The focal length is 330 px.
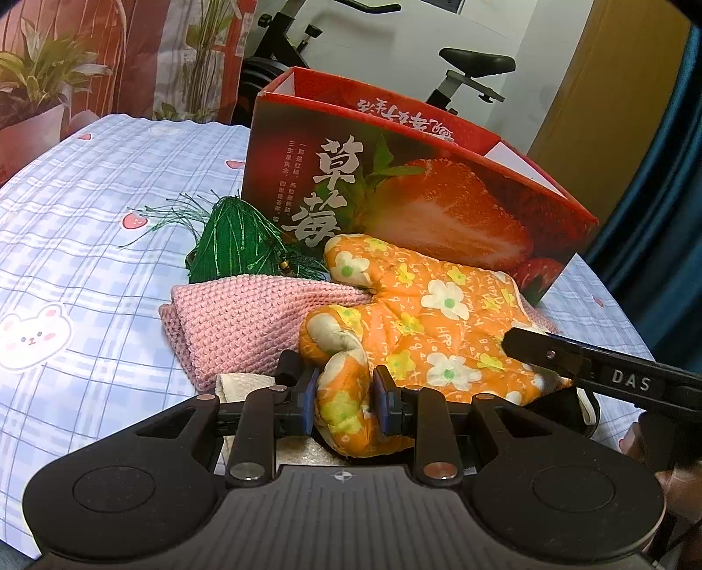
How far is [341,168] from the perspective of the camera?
0.204m

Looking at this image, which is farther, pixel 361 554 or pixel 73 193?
pixel 73 193

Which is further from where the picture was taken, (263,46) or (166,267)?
(263,46)

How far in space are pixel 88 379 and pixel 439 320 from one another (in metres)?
0.215

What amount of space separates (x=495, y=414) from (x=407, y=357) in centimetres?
8.8

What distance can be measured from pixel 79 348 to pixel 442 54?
112.4 cm

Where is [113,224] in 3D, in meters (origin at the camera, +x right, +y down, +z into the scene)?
(-0.203, -0.064, 0.231)

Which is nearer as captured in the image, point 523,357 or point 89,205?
point 523,357

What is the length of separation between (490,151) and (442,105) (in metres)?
0.641

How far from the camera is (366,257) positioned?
0.211 metres

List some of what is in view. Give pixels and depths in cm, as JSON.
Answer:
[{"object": "strawberry box", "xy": [420, 193], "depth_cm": 21.8}]

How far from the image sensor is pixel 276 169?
0.661 ft

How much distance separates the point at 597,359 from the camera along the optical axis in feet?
0.467

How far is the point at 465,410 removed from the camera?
0.093m

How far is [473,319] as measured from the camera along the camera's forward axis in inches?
8.30

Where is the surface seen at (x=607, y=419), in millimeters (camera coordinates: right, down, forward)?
(255, 119, 228)

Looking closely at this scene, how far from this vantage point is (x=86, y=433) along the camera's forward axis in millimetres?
120

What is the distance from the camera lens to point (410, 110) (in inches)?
14.51
